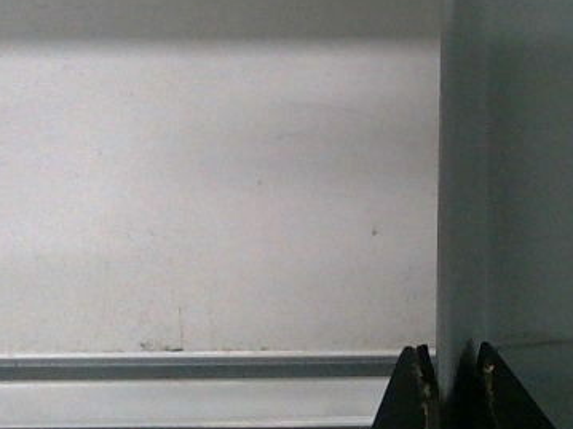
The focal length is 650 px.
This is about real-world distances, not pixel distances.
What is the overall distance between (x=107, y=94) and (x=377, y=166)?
111mm

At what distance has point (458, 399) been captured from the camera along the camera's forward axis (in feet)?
0.288

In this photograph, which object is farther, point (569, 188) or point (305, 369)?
point (305, 369)

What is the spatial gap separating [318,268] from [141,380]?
0.067 metres

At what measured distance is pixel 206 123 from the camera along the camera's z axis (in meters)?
0.255

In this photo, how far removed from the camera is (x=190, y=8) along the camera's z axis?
0.284 metres

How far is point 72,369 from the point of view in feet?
0.735

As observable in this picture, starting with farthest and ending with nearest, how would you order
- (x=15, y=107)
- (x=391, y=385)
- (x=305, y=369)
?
(x=15, y=107) > (x=305, y=369) > (x=391, y=385)

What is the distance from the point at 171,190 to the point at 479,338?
0.162 m

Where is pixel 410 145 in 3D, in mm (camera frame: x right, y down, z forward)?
(47, -26, 239)

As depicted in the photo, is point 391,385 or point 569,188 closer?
point 391,385

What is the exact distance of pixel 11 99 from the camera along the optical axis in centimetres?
27.2

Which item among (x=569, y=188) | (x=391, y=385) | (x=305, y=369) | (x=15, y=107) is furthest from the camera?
(x=15, y=107)

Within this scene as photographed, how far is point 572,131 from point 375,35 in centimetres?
16.6

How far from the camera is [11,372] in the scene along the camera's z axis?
0.227 m

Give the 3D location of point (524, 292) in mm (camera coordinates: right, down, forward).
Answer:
(40, 13, 106)

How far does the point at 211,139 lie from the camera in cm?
25.2

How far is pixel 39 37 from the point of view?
28.6cm

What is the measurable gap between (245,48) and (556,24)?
0.170m

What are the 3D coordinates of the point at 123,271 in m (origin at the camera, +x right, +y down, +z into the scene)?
(-0.054, 0.020, 0.231)

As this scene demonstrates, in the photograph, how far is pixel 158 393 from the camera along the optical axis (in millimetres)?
219

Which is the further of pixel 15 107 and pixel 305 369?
pixel 15 107
